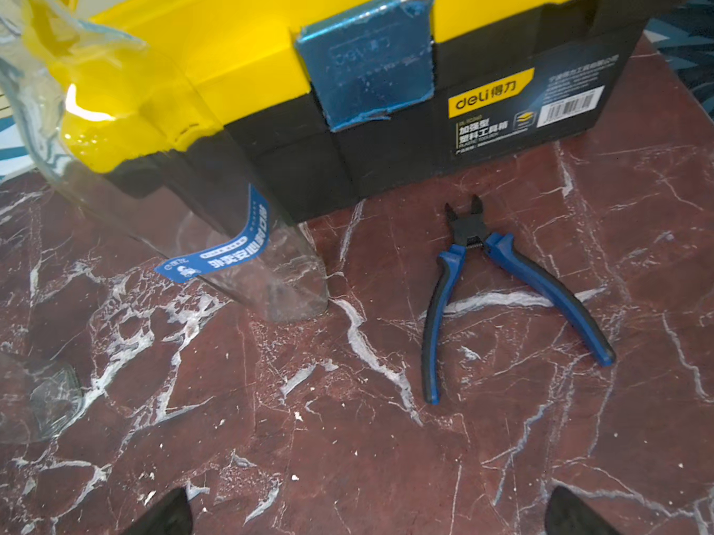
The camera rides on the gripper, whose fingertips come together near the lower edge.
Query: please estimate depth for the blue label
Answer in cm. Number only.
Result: 19
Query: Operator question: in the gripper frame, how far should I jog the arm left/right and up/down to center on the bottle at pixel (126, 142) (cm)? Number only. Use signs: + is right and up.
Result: [-9, 8]
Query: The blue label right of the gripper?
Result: no
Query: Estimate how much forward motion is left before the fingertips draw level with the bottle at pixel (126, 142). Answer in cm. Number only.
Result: 7
